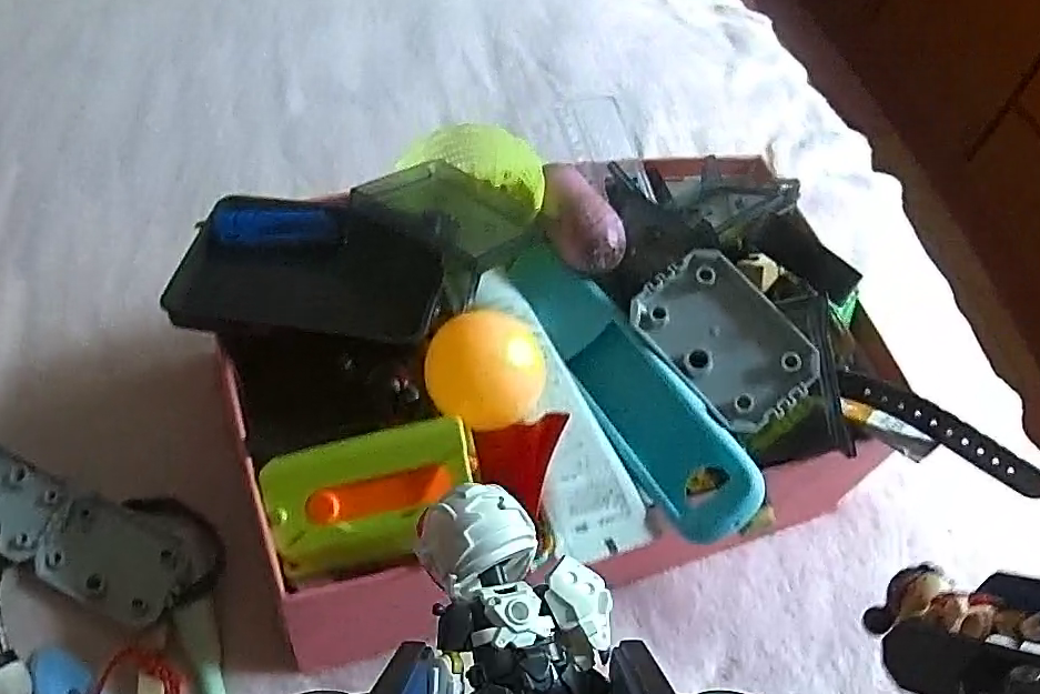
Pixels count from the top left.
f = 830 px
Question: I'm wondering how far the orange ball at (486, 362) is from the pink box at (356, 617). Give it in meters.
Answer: about 0.098 meters

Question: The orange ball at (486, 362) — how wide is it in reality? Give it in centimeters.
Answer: about 3.9 centimeters

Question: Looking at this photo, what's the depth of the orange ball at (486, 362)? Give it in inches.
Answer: about 10.2 inches

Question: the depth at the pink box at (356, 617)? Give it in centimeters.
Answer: about 27.8 centimeters

